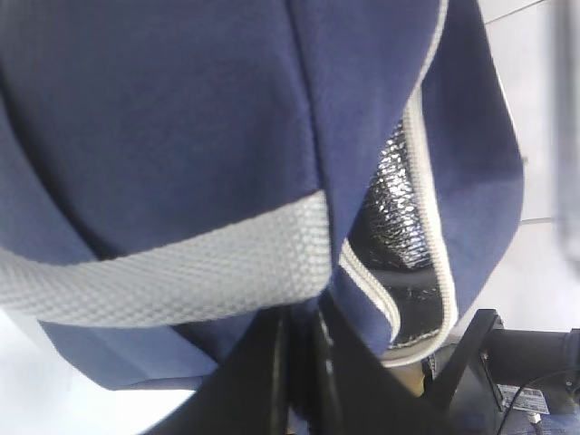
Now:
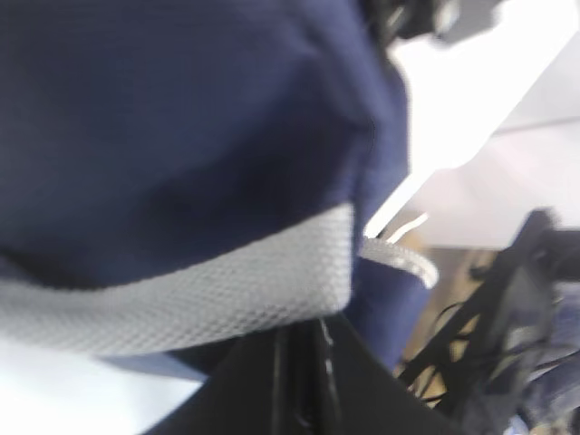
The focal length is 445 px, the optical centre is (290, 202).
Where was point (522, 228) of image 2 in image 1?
[468, 328]
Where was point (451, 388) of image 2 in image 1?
out of view
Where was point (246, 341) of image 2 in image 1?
on the gripper
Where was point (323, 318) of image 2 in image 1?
on the gripper
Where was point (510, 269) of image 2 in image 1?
[457, 370]
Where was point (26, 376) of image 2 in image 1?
out of view
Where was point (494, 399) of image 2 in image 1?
out of view
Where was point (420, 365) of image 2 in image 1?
out of view
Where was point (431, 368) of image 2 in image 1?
out of view
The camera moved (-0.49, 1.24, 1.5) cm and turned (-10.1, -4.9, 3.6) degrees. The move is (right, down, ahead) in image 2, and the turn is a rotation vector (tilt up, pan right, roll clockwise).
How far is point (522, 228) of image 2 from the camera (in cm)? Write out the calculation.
Match in image 1: (468, 328)
Lens distortion: small
Without the rotation = (468, 328) rotated by (10.1, 4.9, -3.6) degrees = (513, 237)
Parallax in x = 513 - 522 = -9 px, too small to triangulate
Estimated depth ~ 58.9 cm
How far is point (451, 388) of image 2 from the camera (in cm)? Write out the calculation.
Match in image 1: out of view, so can't triangulate
Estimated depth ~ 58.0 cm
